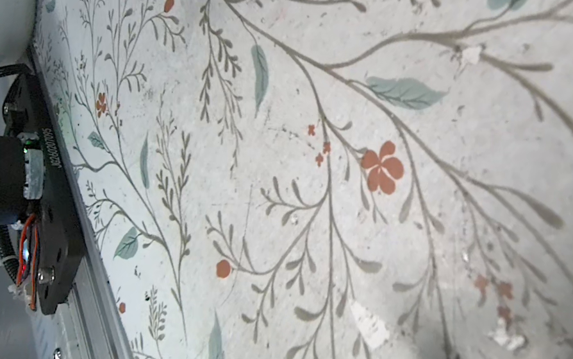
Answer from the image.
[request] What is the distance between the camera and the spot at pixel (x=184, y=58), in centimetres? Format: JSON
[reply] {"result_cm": 22.5}
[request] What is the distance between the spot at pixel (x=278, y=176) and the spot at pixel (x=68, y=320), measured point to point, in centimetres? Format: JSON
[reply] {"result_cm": 23.7}
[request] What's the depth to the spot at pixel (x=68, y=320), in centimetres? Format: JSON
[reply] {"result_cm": 33.6}
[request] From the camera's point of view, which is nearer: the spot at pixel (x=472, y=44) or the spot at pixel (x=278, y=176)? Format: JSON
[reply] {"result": "spot at pixel (x=472, y=44)"}
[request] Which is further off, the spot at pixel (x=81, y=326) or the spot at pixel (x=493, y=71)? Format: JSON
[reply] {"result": "spot at pixel (x=81, y=326)"}
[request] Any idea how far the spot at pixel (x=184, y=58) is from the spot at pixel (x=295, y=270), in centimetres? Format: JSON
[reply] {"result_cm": 12.0}
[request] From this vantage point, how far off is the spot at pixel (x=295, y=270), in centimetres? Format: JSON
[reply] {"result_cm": 15.5}
